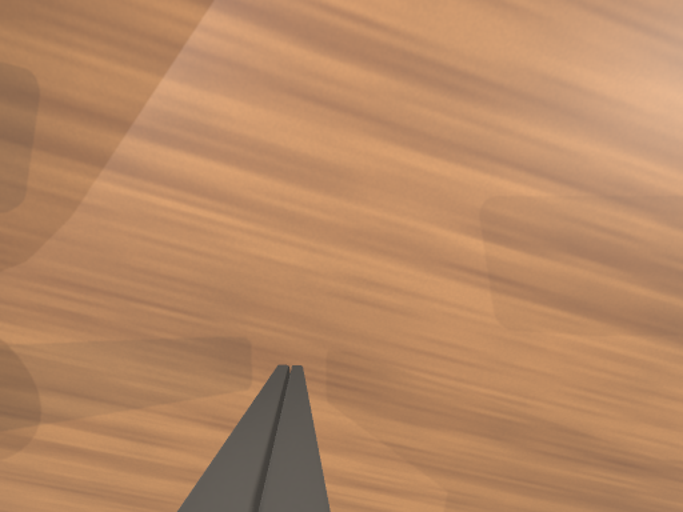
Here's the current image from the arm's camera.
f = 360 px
Q1. I'm trying to figure out if pixel (290, 34) or pixel (606, 339) is closer to the camera. Which?
A1. Pixel (290, 34) is in front.

Q2. Relative to the camera, is pixel (467, 463) nearer than pixel (107, 27)?
A2. no

Q3. I'm wondering how far pixel (228, 4) is from pixel (107, 27).
A3. Looks like 23 millimeters.

Q4. Which is farther out, pixel (107, 414) or pixel (222, 31)?
A4. Pixel (107, 414) is more distant.

Q5. What's the length of the vector from pixel (107, 414) to pixel (467, 463)?
A5. They're about 108 millimeters apart.

Q6. Find the distance between pixel (228, 4) and the camera.
A6. The depth is 66 millimeters.

